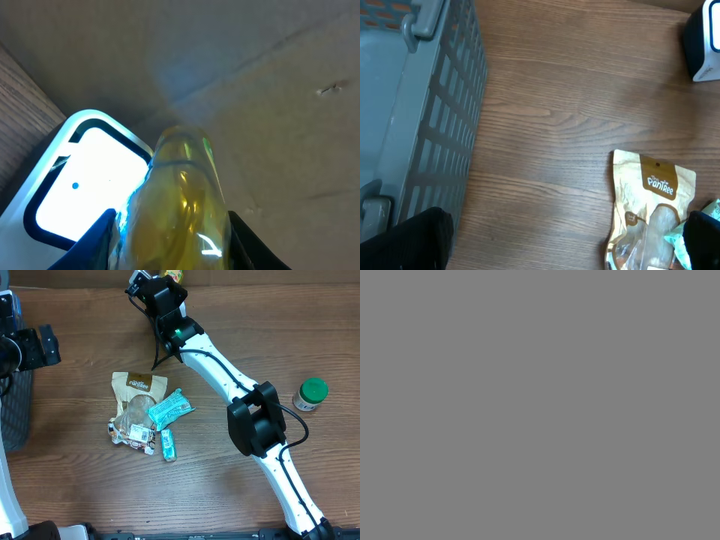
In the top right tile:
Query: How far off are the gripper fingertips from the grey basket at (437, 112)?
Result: roughly 158 mm
